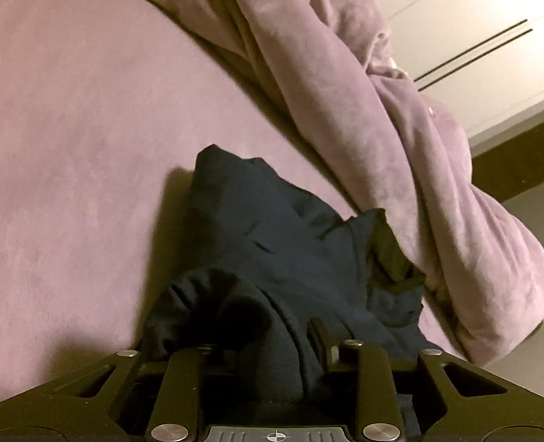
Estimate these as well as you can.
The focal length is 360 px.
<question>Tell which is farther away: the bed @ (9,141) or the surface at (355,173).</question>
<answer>surface at (355,173)</answer>
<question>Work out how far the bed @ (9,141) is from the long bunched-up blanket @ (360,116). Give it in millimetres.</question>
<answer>419</answer>
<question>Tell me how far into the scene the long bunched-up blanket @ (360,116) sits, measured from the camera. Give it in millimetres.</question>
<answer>472</answer>
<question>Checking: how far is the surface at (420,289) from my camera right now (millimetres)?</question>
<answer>497</answer>
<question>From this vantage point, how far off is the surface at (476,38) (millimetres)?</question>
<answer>1546</answer>
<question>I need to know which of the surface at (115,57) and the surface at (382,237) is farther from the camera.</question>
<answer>surface at (382,237)</answer>
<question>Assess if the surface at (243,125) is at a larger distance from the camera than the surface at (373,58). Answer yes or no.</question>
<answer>No</answer>
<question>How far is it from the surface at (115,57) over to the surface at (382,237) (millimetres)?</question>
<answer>396</answer>
